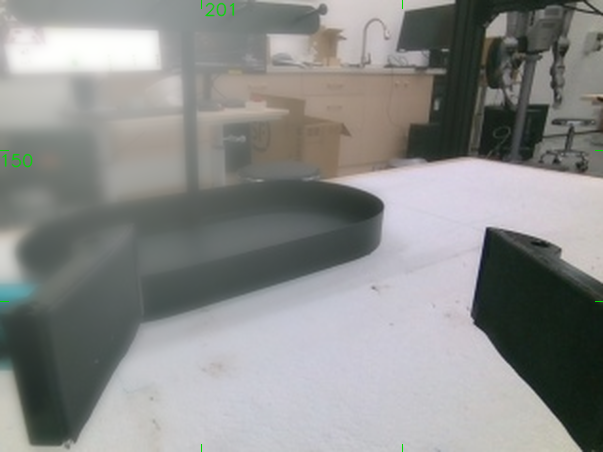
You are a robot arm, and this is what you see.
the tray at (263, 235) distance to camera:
14.7 inches
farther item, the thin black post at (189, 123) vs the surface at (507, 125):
The surface at (507, 125)
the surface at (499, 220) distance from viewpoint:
16.9 inches
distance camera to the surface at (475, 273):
12.3 inches
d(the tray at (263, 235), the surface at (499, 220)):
9.4 inches
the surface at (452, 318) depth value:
10.0 inches
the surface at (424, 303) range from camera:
10.6 inches
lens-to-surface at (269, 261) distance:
10.9 inches
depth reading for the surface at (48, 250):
11.9 inches
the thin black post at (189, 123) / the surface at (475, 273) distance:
10.2 inches
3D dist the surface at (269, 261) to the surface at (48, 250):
6.9 inches
